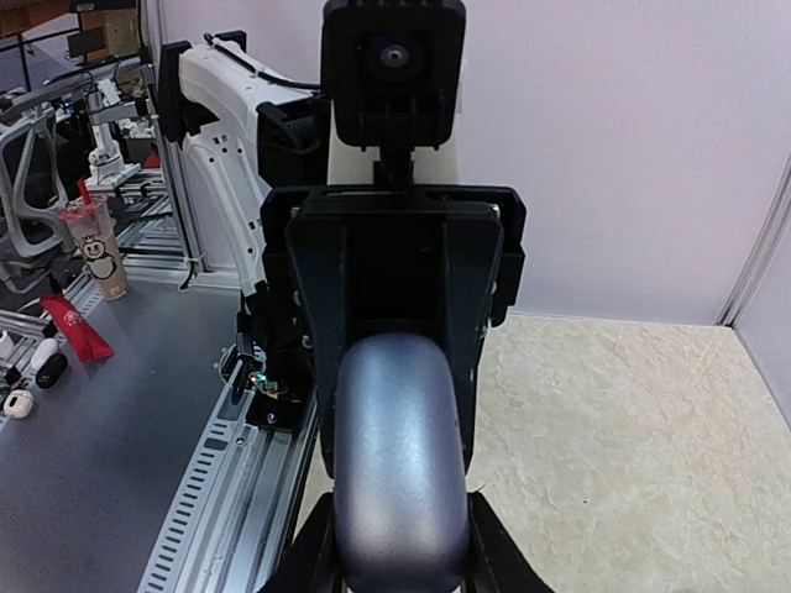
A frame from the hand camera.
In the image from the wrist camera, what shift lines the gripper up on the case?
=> left: 0.1 cm and up: 2.8 cm
